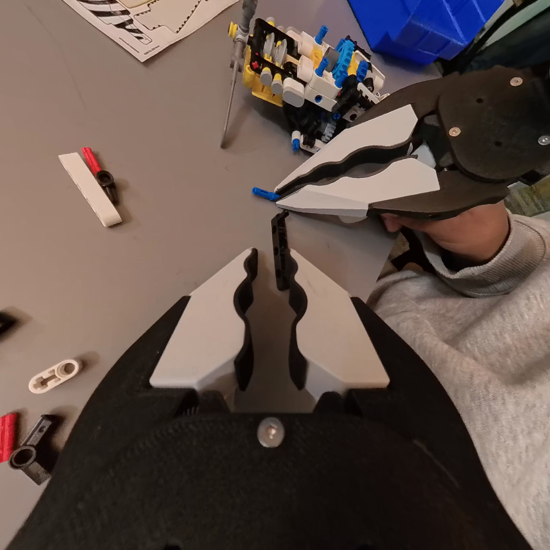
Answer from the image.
Between the grey sleeve at 461,357 and the blue bin at 422,23, which is at greater depth? Answer in a sentence. Answer: I'd go with the blue bin.
Between the pin at 263,192 and point 370,228, which is at greater depth? Answer in a sentence. Answer: I'd go with point 370,228.
Between point 104,283 and point 364,136, which is at greater depth? Answer in a sentence. Answer: I'd go with point 364,136.
Between point 522,18 and point 543,504, which is at greater depth? Answer in a sentence. Answer: I'd go with point 522,18.
